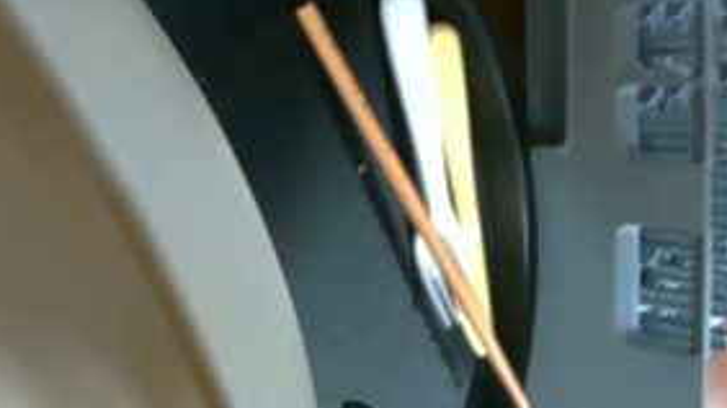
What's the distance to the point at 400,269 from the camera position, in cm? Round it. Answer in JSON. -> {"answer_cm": 38}
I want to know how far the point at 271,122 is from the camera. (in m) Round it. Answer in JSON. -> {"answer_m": 0.31}
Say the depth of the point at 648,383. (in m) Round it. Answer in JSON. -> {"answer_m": 0.44}
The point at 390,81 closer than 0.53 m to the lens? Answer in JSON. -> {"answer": true}
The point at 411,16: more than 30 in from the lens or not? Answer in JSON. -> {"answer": false}
